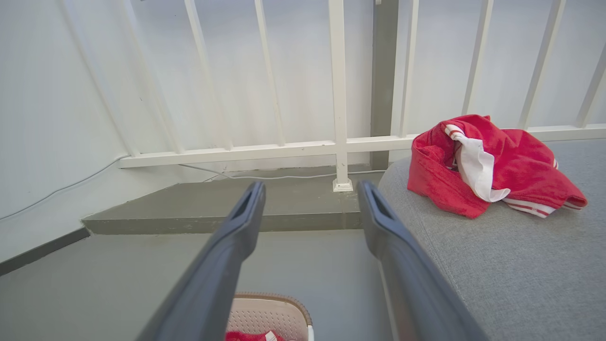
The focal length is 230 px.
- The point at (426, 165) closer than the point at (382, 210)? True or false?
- false
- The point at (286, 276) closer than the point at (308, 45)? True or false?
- true
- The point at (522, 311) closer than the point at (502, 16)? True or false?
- true
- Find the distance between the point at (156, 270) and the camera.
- roughly 722 millimetres
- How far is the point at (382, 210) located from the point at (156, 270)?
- roughly 852 millimetres
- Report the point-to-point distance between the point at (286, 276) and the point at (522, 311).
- roughly 537 millimetres
